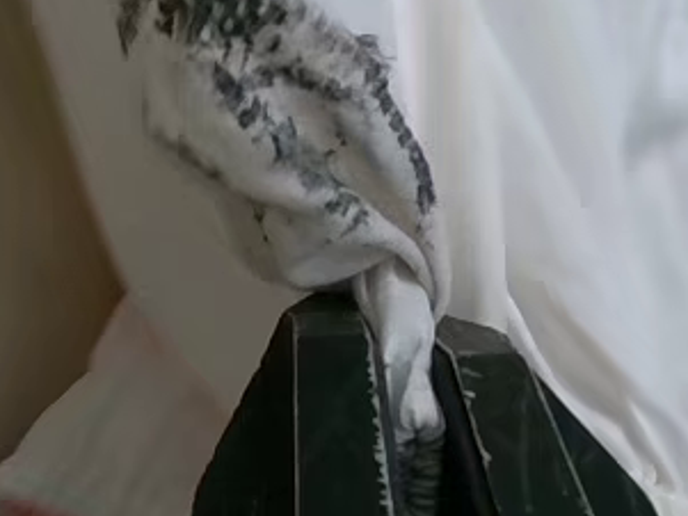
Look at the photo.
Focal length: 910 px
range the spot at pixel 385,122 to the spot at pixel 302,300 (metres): 0.016
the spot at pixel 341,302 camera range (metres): 0.077
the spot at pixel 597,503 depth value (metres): 0.064
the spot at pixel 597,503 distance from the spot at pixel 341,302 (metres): 0.026
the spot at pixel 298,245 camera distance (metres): 0.076
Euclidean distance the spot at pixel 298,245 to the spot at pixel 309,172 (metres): 0.006
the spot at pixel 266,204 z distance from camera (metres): 0.074
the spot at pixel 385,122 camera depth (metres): 0.074
